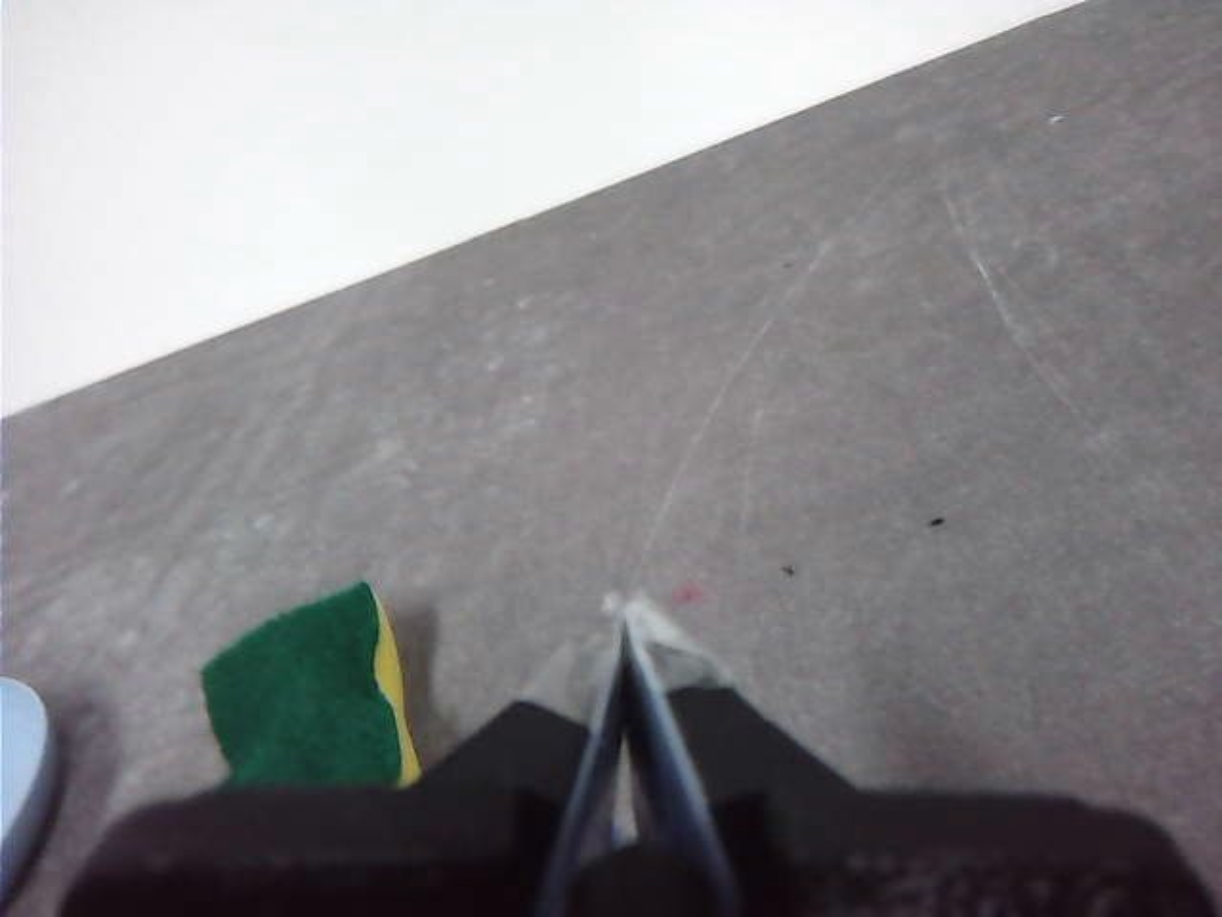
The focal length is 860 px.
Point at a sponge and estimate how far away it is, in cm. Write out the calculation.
Location: (308, 692)
Edges: (210, 720), (403, 680)
Apparent span = √((403 − 210)² + (720 − 680)²) = 197 px
Real span ≈ 6.5 cm
Distance from the camera = focal length × real span ÷ apparent span = 860 × 6.5 ÷ 197 = 28.4 cm
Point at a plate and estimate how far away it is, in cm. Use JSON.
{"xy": [18, 772], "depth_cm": 34.1}
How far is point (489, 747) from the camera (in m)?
0.087
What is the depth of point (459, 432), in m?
0.466
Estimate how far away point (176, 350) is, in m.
0.779
